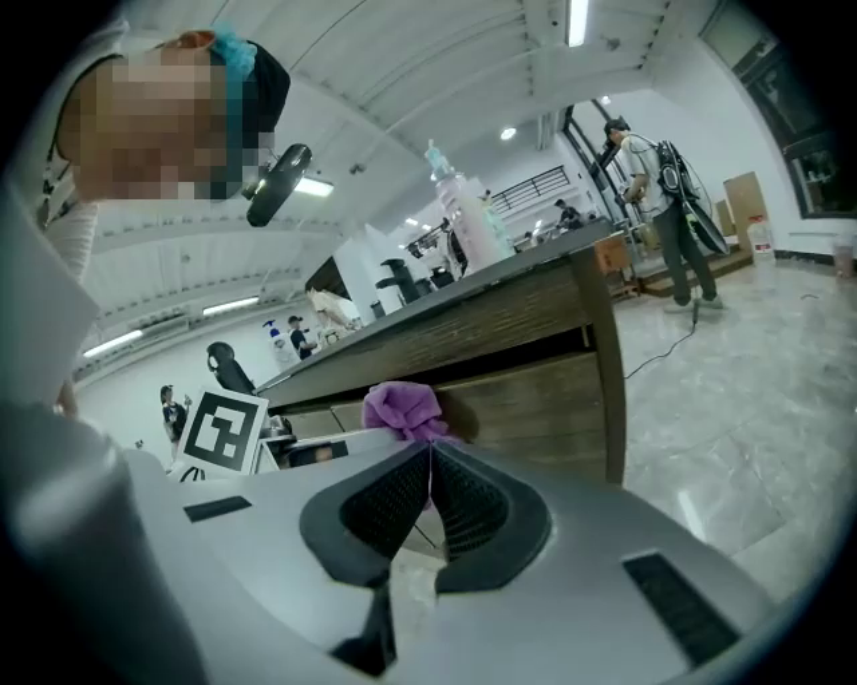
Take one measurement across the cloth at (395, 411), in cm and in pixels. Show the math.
Real size ≈ 7.9 cm
Edges: (362, 411), (442, 411)
Apparent size = 442 - 362 = 80 px
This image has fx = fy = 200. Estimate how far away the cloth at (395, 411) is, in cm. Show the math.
Distance = focal length · real size / apparent size = 200 · 7.9 / 80 = 19.8 cm
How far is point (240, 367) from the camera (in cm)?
94.3
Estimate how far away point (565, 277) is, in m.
0.133
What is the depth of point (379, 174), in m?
2.407
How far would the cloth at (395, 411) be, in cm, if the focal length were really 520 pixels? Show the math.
Distance = focal length · real size / apparent size = 520 · 7.9 / 80 = 51.4 cm
